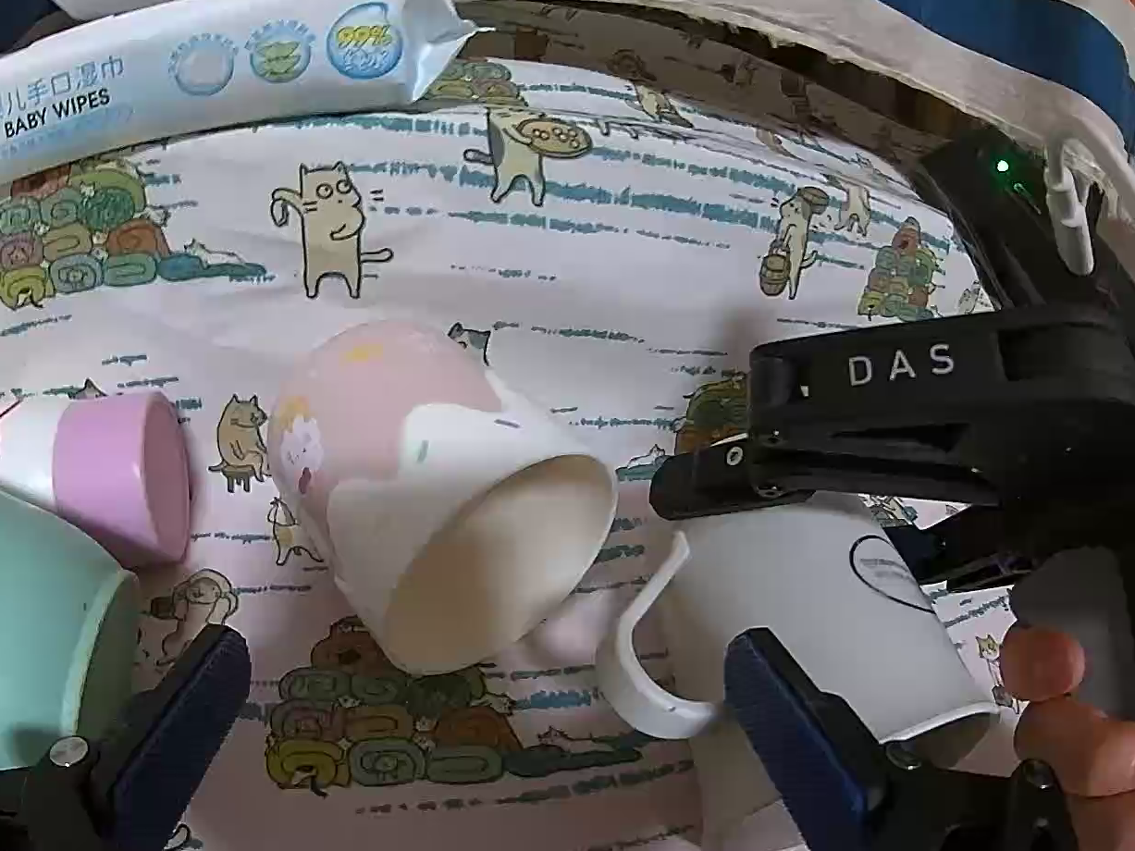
Query: If this photo were turned upside down, would the white mug at (818, 573) show up to the right or left of the pink-and-white mug at (452, 510)?
Result: Left.
Query: Should I tell a person facing the camera to turn to their right from the white mug at (818, 573) to find the pink-and-white mug at (452, 510)?
Result: Yes.
